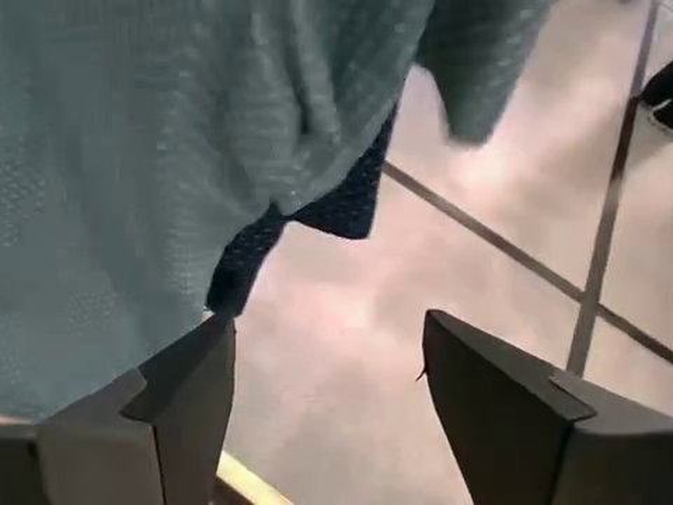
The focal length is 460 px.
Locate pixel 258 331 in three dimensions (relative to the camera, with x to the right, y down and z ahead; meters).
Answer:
(-0.245, 0.247, 1.398)

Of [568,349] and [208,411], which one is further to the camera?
[568,349]

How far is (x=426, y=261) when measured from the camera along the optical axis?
5.815 feet

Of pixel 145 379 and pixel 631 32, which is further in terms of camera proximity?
pixel 631 32

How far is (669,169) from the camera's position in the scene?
2.743 metres

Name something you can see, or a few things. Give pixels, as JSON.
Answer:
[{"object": "navy dotted shirt", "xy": [320, 211]}]

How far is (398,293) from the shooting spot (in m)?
1.650

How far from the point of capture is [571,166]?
2.440 m

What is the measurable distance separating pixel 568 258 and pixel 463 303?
2.125 ft

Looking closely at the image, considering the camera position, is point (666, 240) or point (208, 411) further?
point (666, 240)

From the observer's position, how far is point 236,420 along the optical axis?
4.095 ft

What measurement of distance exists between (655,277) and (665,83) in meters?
1.369

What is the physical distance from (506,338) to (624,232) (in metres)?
1.046

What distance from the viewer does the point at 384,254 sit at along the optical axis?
5.639 feet

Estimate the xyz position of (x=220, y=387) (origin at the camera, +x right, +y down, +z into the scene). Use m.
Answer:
(-0.022, 0.026, 0.085)

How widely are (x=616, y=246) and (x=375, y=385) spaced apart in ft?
4.840

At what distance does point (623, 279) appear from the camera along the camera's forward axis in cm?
211.4

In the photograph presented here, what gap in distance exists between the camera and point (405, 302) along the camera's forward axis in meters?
1.642
